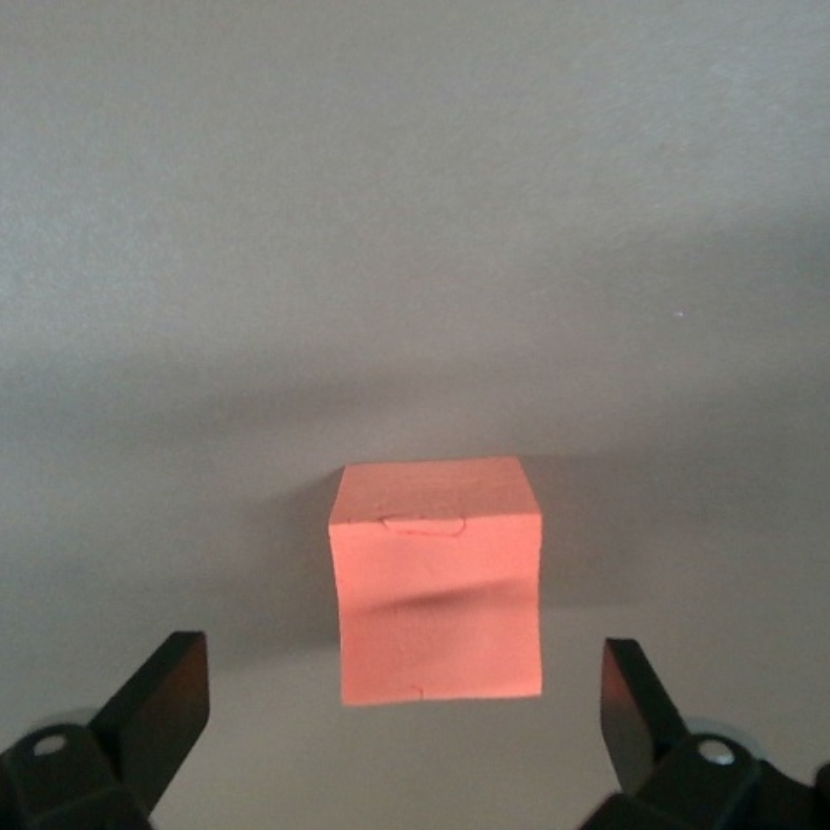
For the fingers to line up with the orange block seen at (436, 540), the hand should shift 7 mm to the right.
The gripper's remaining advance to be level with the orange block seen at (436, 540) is 21 mm.
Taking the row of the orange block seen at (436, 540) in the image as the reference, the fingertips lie below it.
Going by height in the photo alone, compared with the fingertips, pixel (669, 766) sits lower.
